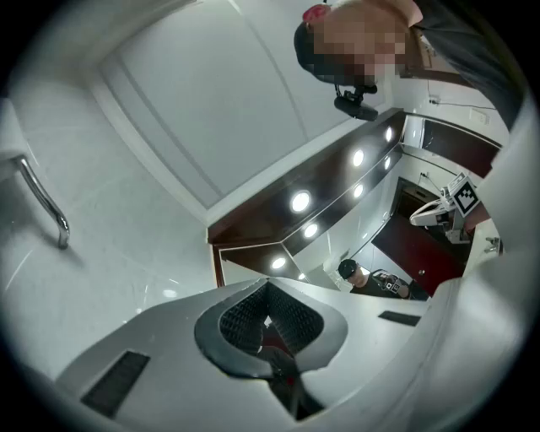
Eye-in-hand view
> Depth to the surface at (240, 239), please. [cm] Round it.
Approx. 67 cm.
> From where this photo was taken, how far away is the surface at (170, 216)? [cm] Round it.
Approx. 40 cm.
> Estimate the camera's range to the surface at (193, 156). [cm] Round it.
Approx. 54 cm.
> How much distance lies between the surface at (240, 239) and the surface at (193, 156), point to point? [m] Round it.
Approx. 0.49 m.
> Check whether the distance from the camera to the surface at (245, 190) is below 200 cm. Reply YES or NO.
YES.
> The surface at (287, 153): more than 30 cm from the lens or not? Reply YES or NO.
YES.
